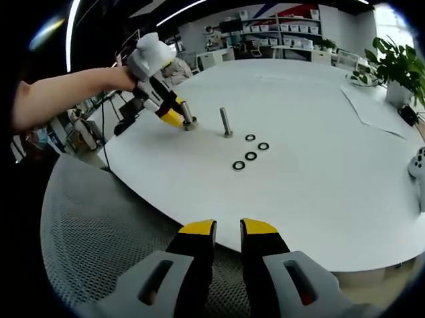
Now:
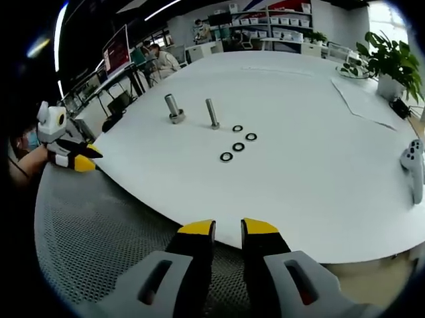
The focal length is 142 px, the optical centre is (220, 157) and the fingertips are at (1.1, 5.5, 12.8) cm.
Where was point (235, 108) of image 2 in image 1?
[248, 116]
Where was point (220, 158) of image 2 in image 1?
[233, 166]
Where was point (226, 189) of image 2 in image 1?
[237, 197]
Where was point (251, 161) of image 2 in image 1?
[263, 169]
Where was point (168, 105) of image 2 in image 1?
[182, 112]
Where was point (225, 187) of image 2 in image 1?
[237, 195]
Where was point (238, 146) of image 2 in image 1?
[250, 155]
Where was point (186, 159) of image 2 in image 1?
[199, 166]
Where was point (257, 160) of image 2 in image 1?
[269, 169]
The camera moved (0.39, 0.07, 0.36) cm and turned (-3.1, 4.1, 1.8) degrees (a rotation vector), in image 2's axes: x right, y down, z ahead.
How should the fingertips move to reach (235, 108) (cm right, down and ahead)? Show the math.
Same point in image 1: (248, 116)
Lens distortion: small
Corrected for the turn = (248, 116) rotated by (3.1, -4.1, -1.8) degrees = (237, 107)
Disparity in x = 237 − 235 = 2 px, too small to triangulate
Estimated depth ≈ 30.0 cm
Right of the camera ≈ 3.3 cm
Down from the camera ≈ -10.9 cm
Offset = (right, down, depth) − fingertips = (3.3, -10.9, 30.0) − (1.1, 5.5, 12.8) = (2.2, -16.4, 17.2) cm
Between the fingers? no
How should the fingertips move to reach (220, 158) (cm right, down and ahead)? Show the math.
Same point in image 1: (233, 166)
Lens distortion: small
Corrected for the turn = (233, 166) rotated by (3.1, -4.1, -1.8) degrees = (223, 158)
Disparity in x = 223 − 220 = 3 px, too small to triangulate
Estimated depth ≈ 21.6 cm
Right of the camera = (x − centre x) × depth / focal length = (220 − 220) × 21.6 / 142 = 0.0 cm
Down from the camera = (y − centre y) × depth / focal length = (158 − 157) × 21.6 / 142 = 0.2 cm
Offset = (right, down, depth) − fingertips = (0.0, 0.2, 21.6) − (1.1, 5.5, 12.8) = (-1.1, -5.3, 8.8) cm
Between the fingers? no
